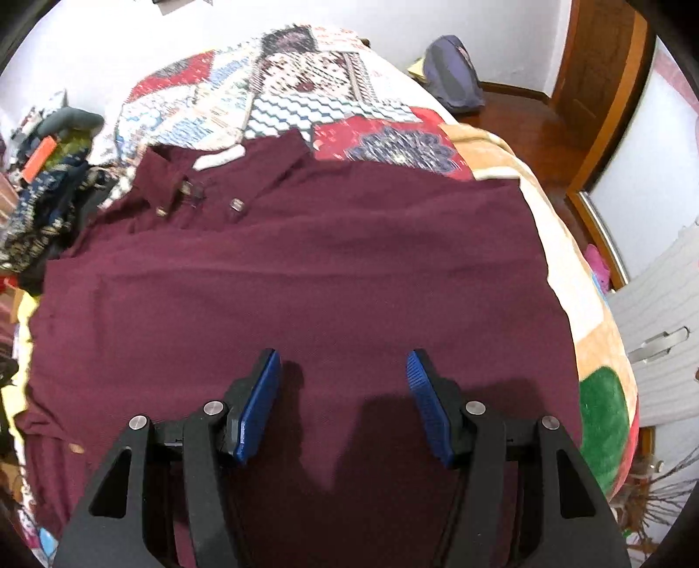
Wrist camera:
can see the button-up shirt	yes
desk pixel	not found
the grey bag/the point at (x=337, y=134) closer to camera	the point at (x=337, y=134)
